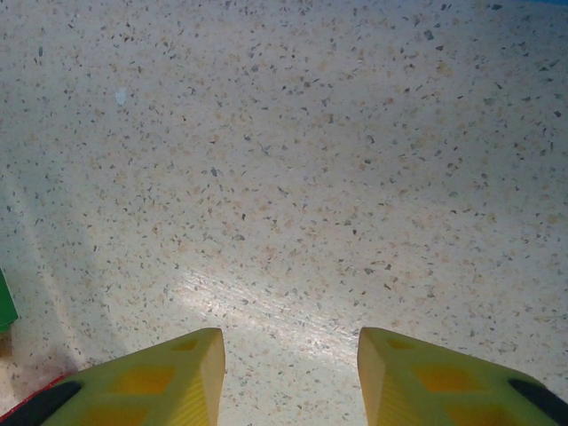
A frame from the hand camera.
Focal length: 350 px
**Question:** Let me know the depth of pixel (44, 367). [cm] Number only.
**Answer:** 24.3

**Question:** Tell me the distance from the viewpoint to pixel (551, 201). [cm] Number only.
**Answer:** 15.1

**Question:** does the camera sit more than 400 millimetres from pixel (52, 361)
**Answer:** no

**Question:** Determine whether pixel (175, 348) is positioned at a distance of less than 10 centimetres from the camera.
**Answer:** yes

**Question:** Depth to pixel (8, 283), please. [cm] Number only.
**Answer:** 24.2

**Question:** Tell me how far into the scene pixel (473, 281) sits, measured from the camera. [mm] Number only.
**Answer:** 164

